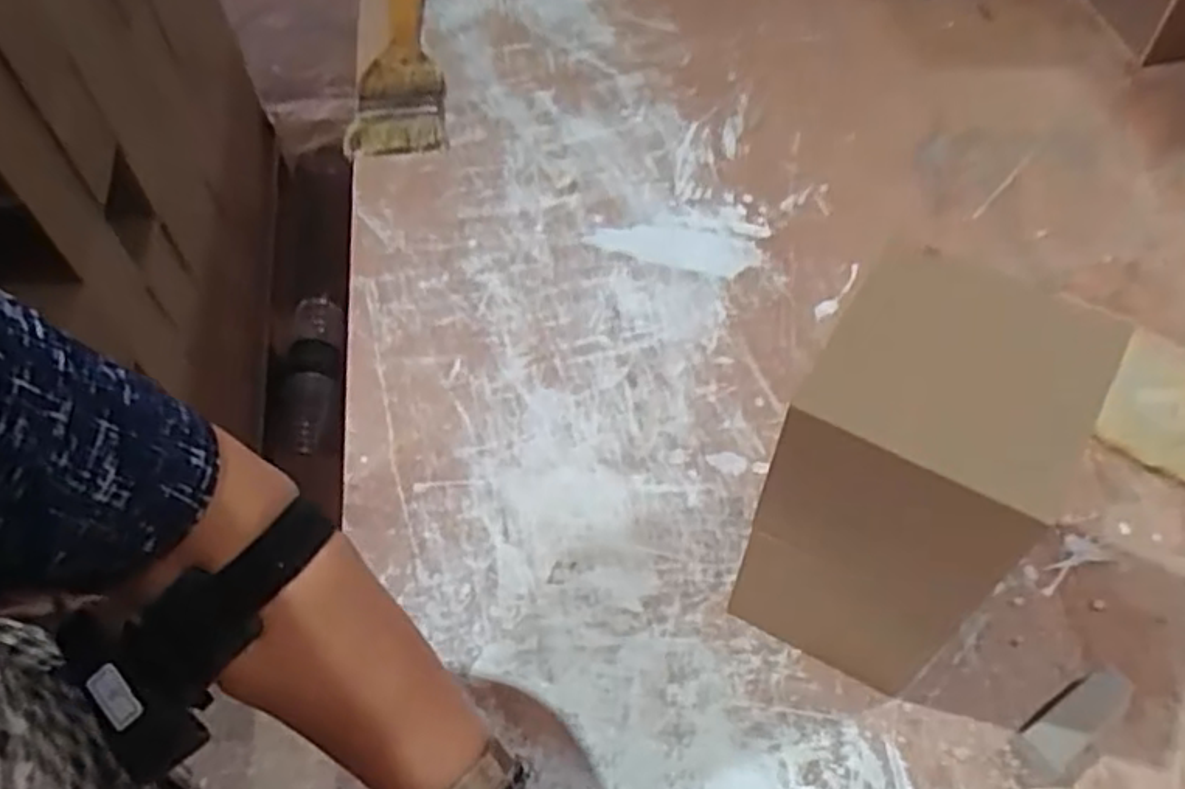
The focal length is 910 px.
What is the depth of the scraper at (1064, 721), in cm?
50.3
